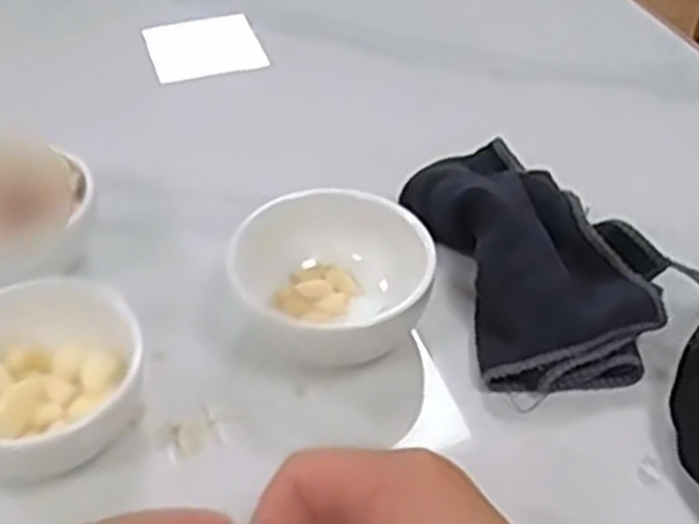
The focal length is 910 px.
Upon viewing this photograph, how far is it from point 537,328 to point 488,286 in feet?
0.11

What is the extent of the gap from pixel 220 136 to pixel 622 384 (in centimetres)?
35.3

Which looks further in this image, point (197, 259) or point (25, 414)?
point (197, 259)

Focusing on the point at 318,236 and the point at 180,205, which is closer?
the point at 318,236

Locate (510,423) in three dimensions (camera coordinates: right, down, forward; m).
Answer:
(0.073, 0.074, 0.412)

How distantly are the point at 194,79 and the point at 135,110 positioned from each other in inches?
1.91

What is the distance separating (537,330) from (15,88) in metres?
0.40

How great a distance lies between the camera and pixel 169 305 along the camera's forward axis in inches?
18.47

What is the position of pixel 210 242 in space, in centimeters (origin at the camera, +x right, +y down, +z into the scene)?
(-7.6, -1.1, 49.3)

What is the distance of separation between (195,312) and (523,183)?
183 mm

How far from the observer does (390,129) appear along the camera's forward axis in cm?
66.0

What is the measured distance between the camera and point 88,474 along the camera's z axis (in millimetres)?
391

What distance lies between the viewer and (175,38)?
2.153 feet

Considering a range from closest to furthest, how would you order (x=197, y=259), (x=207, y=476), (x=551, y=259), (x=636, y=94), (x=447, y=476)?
1. (x=447, y=476)
2. (x=207, y=476)
3. (x=551, y=259)
4. (x=197, y=259)
5. (x=636, y=94)

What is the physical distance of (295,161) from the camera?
2.156ft

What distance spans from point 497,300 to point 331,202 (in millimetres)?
94

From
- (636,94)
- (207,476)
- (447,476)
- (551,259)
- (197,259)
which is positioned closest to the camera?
(447,476)

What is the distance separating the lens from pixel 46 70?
0.64m

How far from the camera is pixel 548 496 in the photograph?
1.287 ft

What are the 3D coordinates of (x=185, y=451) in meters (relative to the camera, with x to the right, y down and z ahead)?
(-0.072, 0.083, 0.396)

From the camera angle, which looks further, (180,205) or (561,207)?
(180,205)

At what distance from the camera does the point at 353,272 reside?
0.46 m

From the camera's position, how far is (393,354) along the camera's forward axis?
425mm
